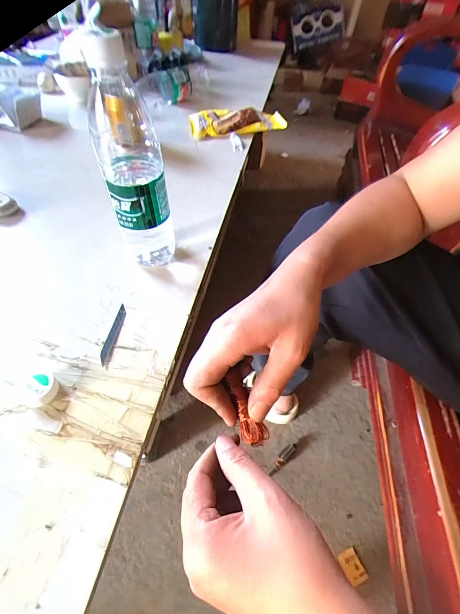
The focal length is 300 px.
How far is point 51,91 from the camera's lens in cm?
76.8

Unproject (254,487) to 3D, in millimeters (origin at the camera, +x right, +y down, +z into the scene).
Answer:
(15, 110, 186)

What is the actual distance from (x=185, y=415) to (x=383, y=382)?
0.443 meters

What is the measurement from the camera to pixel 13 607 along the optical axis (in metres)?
0.204

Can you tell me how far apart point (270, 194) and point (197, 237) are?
97.0cm

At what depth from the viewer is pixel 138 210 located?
0.331 m

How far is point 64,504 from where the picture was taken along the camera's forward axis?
23.9 centimetres

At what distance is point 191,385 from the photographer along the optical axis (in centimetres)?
21.8

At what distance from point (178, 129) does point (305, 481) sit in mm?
834

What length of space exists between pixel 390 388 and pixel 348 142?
1.531 metres

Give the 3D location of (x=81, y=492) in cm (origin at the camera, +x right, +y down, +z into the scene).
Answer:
(-11.9, 14.9, 24.5)

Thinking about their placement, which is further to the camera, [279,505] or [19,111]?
[19,111]

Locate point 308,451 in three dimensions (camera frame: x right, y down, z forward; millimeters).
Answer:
(178, 325, 688)

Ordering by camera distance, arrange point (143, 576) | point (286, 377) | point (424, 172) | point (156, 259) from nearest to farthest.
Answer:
point (286, 377) → point (424, 172) → point (156, 259) → point (143, 576)

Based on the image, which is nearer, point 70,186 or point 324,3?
point 70,186

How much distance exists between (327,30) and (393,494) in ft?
8.610

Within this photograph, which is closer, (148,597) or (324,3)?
(148,597)

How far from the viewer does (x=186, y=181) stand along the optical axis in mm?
534

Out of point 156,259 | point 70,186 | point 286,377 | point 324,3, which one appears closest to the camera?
point 286,377

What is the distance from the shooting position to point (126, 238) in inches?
16.14

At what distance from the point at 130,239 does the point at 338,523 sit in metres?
0.665

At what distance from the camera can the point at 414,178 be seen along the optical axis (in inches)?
12.76

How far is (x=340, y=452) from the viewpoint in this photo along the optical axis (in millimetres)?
692
